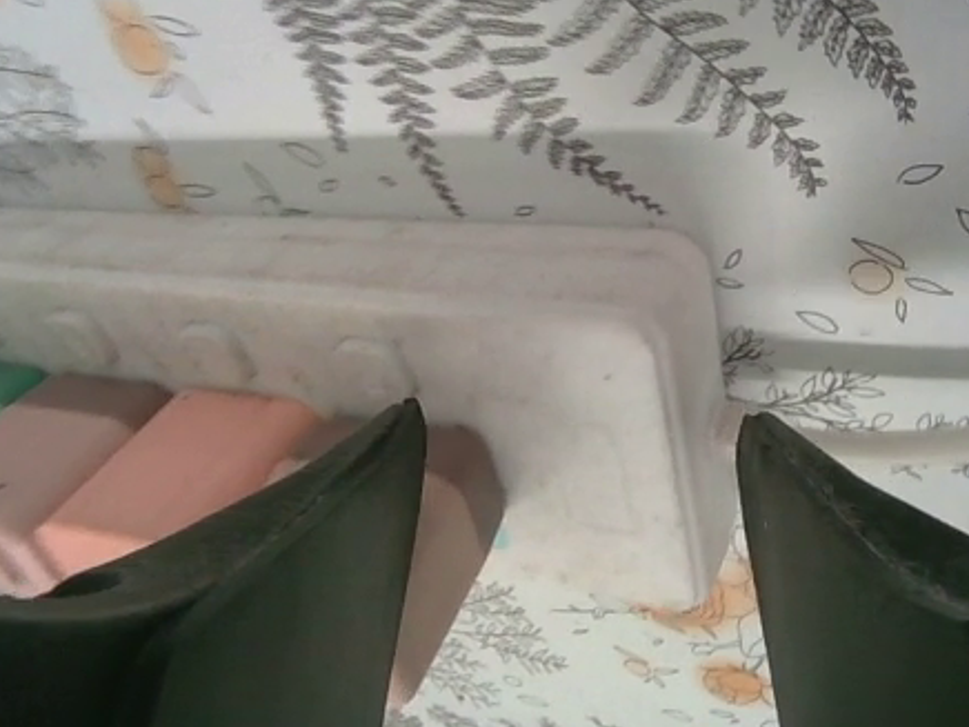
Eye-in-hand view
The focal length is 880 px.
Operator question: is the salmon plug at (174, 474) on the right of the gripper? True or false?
false
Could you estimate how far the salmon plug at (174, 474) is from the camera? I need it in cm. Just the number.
17
